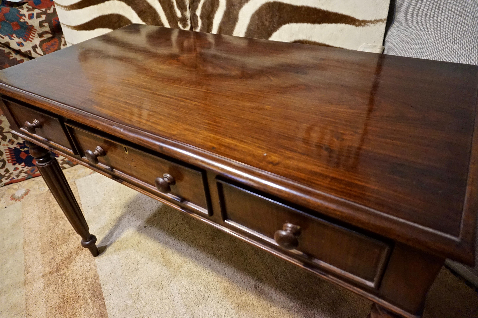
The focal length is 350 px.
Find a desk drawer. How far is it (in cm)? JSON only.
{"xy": [309, 238], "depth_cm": 53.6}
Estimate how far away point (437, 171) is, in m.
0.49
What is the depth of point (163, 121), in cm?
62.0
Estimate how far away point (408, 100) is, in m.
0.63
